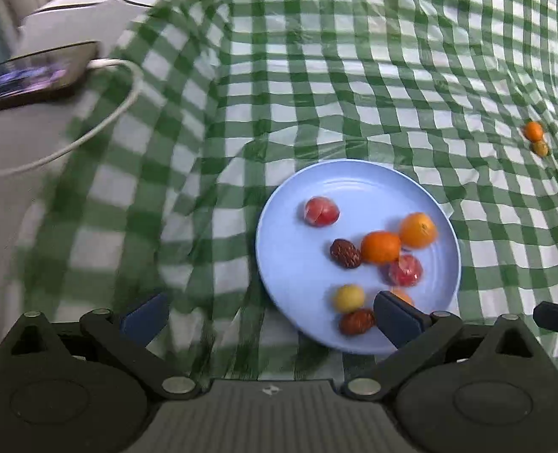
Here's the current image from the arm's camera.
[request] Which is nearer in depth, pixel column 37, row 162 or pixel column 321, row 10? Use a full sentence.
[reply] Between pixel column 37, row 162 and pixel column 321, row 10, the one more in the foreground is pixel column 37, row 162.
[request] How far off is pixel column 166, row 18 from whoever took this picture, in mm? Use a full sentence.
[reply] The depth of pixel column 166, row 18 is 308mm.
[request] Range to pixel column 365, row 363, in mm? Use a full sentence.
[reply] From the viewpoint of this photo, pixel column 365, row 363 is 245mm away.
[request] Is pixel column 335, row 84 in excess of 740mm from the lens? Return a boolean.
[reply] False
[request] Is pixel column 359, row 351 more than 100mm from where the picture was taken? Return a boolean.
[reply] True
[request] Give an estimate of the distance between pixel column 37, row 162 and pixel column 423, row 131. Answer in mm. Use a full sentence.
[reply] In the real scene, pixel column 37, row 162 and pixel column 423, row 131 are separated by 440mm, point to point.
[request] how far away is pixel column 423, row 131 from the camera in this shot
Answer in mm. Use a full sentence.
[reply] The camera is separated from pixel column 423, row 131 by 395mm.
